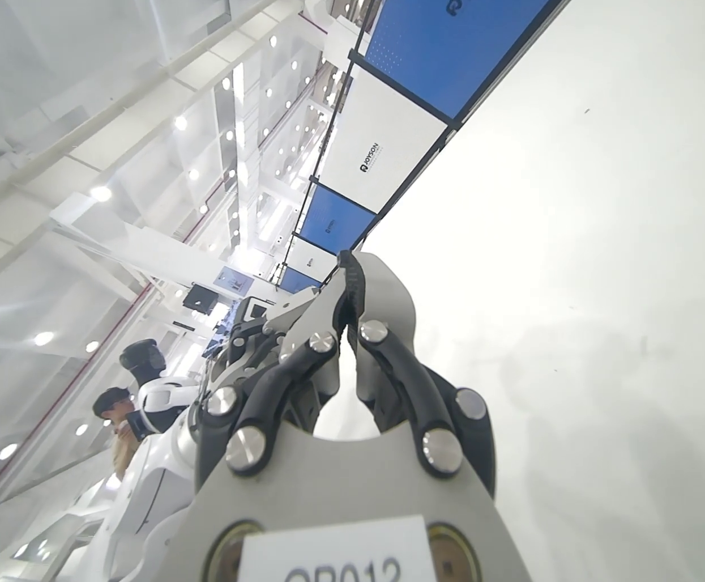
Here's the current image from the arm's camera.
How far into the scene is the point at <318, 99>, counting from the camera? about 560 cm
Report the depth value at the point at <587, 213>. about 14 cm
what is distance of the point at <105, 112> to the camera about 326 cm
I want the one farther from the camera, the point at <392, 161> or the point at <91, 247>. the point at <91, 247>
